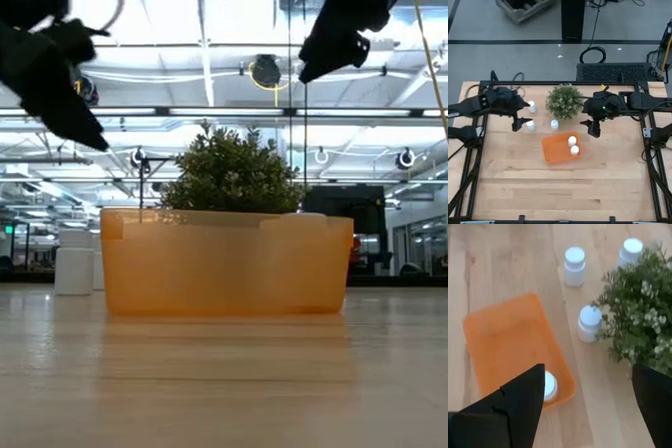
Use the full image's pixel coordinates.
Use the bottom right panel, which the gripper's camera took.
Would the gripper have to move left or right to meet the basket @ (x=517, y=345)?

left

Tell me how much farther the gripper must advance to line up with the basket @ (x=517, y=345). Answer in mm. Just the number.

244

